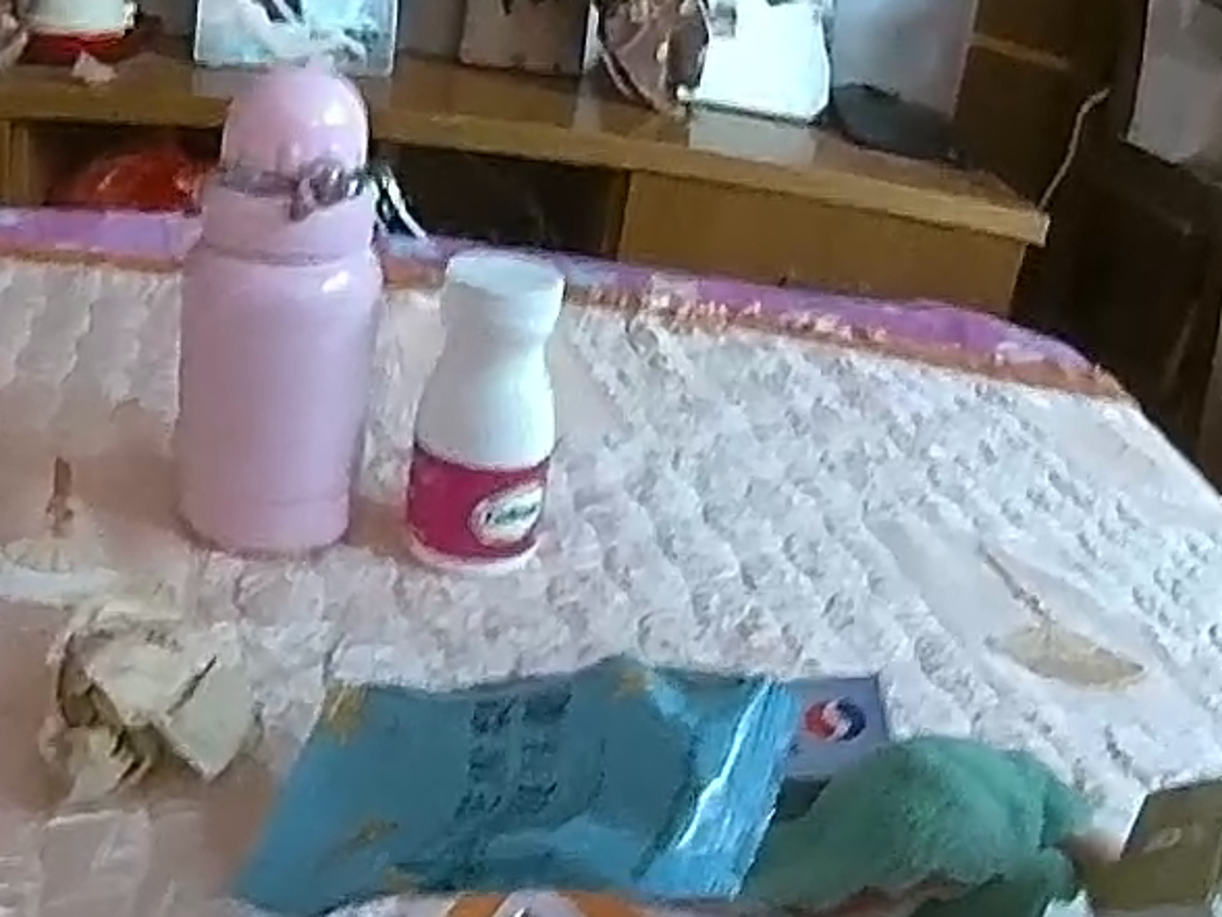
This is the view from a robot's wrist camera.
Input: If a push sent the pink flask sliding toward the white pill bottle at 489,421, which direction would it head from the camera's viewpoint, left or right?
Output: Right
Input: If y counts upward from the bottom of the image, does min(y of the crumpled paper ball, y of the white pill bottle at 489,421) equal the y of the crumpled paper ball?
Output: Yes
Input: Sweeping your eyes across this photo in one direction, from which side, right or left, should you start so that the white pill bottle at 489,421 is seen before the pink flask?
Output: Right
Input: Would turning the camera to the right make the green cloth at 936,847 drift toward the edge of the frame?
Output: No
